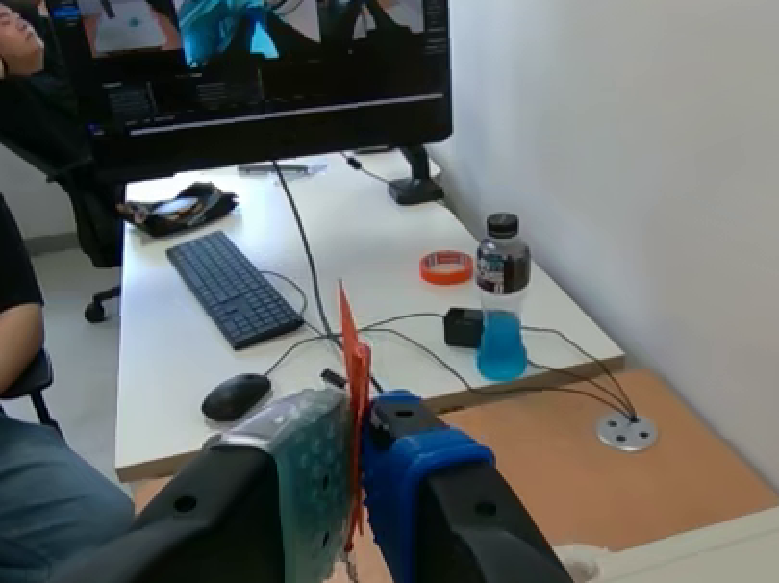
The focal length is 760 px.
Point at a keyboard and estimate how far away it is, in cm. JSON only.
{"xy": [237, 297], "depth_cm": 122.2}
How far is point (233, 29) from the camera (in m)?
1.156
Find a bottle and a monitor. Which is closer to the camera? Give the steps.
Bottle: pixel (502, 274), depth ≈ 93.0 cm
Monitor: pixel (212, 56), depth ≈ 117.0 cm
Comparison: 93.0 < 117.0
Answer: bottle
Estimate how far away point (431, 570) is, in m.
0.099
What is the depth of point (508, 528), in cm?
8.8
